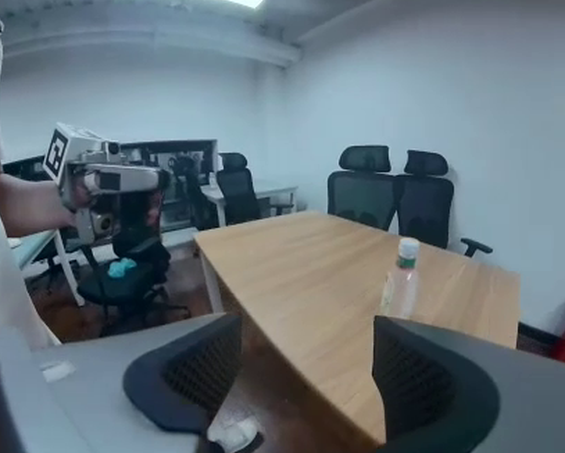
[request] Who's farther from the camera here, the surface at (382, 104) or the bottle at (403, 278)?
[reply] the surface at (382, 104)
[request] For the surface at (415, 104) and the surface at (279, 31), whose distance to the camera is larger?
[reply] the surface at (279, 31)
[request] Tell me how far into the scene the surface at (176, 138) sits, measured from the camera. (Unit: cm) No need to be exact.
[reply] approx. 199 cm
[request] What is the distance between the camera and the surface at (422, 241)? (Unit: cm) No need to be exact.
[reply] approx. 106 cm
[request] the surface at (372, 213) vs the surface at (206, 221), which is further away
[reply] the surface at (206, 221)
